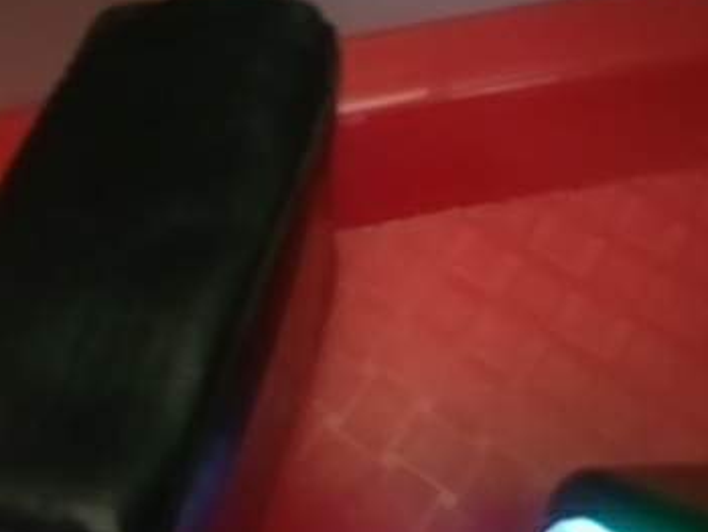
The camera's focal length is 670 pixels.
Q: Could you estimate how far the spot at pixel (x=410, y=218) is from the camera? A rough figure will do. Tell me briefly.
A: 9cm, roughly.
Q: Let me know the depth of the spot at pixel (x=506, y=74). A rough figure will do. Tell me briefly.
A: That's 8cm.
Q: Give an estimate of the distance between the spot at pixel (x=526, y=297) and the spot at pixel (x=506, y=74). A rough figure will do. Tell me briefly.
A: They're about 3cm apart.
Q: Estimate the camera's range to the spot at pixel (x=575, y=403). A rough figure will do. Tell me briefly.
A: I'd say 8cm.
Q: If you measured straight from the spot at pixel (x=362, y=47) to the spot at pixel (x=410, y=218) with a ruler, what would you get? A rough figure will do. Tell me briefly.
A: The distance is about 2cm.
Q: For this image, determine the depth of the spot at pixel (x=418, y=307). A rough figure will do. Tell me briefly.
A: I'd say 9cm.
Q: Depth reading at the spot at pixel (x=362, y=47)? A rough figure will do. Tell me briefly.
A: I'd say 9cm.
